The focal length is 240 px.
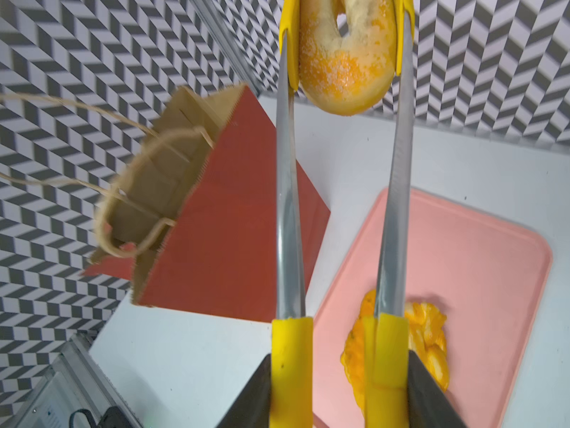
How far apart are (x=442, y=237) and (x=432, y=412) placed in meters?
0.37

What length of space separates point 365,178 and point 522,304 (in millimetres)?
302

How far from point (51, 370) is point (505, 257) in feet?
2.93

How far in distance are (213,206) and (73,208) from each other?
0.46m

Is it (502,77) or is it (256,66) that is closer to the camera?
(502,77)

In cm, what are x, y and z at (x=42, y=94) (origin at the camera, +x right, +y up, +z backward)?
(-40.1, 18.6, -47.7)

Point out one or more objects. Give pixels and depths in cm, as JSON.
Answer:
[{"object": "donut", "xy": [342, 70], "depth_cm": 11.0}]

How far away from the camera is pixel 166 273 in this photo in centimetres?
20.7

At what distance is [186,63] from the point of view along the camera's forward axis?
60.9cm

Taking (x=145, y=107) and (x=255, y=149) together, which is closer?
(x=255, y=149)

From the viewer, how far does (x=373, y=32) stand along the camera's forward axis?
0.348 ft

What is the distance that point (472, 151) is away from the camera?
402mm

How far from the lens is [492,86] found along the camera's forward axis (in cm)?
33.4

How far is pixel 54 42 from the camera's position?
1.532ft

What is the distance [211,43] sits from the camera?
2.066ft

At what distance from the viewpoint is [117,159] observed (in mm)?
580

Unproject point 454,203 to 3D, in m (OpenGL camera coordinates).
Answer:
(0.293, 0.017, -0.375)

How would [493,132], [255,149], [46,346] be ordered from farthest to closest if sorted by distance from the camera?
[46,346], [493,132], [255,149]
